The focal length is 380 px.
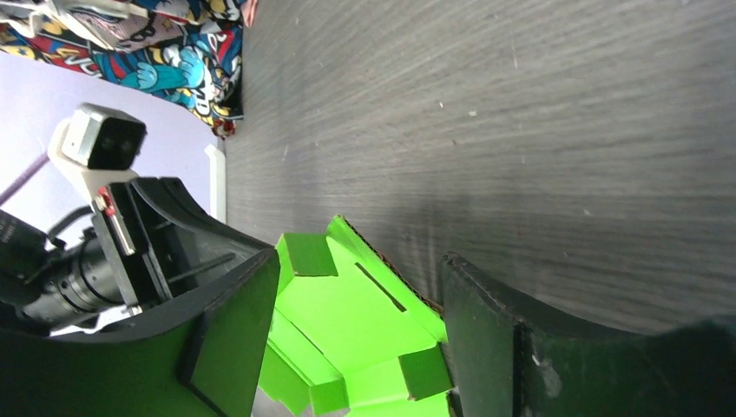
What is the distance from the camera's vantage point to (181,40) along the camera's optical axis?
0.592 meters

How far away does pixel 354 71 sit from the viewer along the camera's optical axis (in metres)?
0.252

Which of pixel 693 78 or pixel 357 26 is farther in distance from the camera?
pixel 357 26

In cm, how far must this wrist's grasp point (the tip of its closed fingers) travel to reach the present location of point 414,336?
6.5

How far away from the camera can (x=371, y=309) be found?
0.189 metres

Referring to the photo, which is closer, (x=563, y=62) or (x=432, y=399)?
(x=563, y=62)

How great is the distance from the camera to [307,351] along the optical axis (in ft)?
0.756

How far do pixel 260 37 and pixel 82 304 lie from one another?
1.104 feet

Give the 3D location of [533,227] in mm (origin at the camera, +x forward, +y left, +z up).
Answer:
(138, -63, -5)

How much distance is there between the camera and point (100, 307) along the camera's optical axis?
0.278m

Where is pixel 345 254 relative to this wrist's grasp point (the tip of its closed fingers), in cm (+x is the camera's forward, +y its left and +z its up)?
(2.9, 0.5, -0.2)

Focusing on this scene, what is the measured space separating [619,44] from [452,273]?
0.281 feet

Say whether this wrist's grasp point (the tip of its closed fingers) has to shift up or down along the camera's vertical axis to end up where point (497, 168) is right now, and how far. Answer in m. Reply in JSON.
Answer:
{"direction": "up", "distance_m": 0.036}

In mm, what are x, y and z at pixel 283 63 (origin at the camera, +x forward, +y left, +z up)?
(378, 81, 151)

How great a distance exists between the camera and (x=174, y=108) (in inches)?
30.09

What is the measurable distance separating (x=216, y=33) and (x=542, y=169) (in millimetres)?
550

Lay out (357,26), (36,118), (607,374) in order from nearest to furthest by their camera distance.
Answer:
(607,374)
(357,26)
(36,118)

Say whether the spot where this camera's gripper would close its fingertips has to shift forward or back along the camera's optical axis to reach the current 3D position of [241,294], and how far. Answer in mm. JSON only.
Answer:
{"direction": "back", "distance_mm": 44}

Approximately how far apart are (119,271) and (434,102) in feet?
0.749

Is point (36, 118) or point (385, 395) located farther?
point (36, 118)

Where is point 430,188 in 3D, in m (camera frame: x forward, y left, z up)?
(0.188, -0.034, 0.012)

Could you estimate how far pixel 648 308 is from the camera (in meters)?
0.106

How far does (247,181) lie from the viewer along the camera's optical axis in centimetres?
53.4

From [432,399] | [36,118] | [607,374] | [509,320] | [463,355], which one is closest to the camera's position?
[607,374]

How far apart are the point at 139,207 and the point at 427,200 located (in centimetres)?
19.9

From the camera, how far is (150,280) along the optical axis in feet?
0.853

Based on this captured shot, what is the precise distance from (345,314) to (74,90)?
2.514ft
